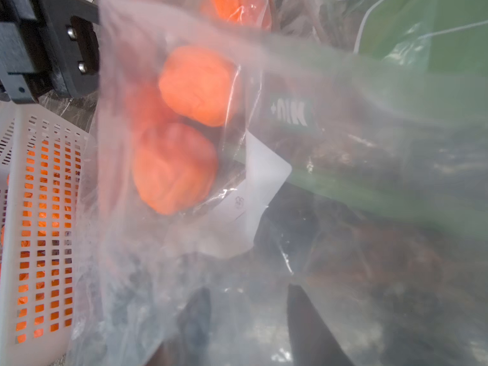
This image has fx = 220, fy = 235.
The TCP must translate sideways to align with the white basket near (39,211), by 10 in left.
Only counting the approach direction, the white basket is forward of the fingertip plane by 6 in.
